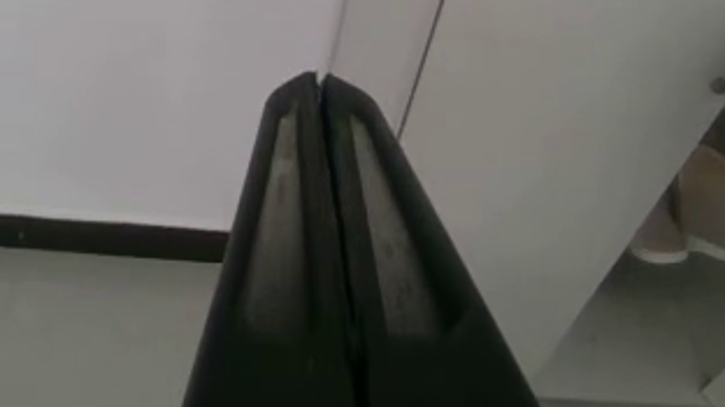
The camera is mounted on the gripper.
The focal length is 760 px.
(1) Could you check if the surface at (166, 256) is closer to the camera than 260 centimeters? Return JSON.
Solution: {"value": true}
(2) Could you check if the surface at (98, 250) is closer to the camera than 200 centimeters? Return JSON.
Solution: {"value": true}
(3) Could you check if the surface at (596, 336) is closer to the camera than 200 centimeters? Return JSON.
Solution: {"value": true}
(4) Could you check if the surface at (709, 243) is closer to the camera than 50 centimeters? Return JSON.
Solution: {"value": false}
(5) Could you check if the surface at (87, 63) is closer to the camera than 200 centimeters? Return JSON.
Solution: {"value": true}
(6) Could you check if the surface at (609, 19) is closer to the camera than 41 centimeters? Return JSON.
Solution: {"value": false}
